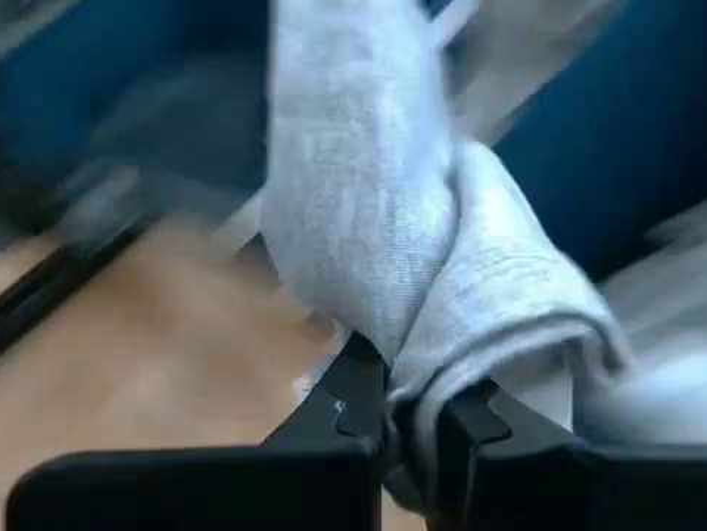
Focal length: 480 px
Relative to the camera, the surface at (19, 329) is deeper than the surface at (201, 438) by 0.142 meters.
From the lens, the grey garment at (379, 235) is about 0.100 meters away.
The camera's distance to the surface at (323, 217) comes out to 0.108 meters.
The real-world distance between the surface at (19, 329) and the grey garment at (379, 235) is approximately 0.679 meters.
